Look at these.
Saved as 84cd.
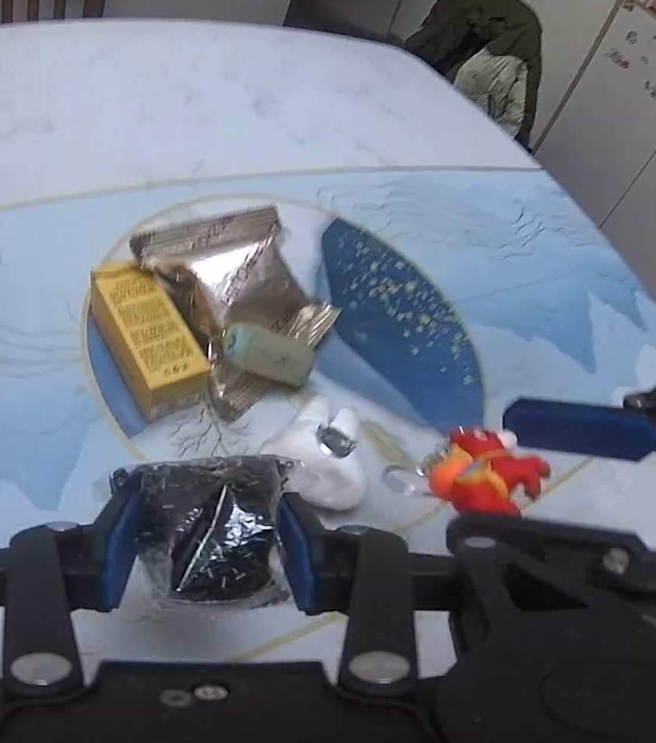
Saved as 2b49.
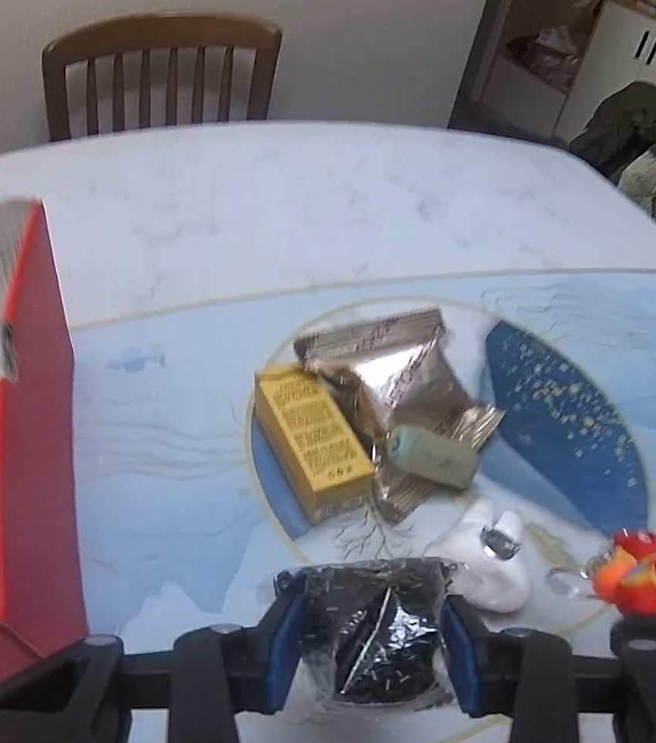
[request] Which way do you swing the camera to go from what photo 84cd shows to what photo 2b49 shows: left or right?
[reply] left
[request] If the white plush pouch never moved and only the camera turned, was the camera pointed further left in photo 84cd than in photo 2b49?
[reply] no
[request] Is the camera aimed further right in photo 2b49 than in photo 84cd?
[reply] no
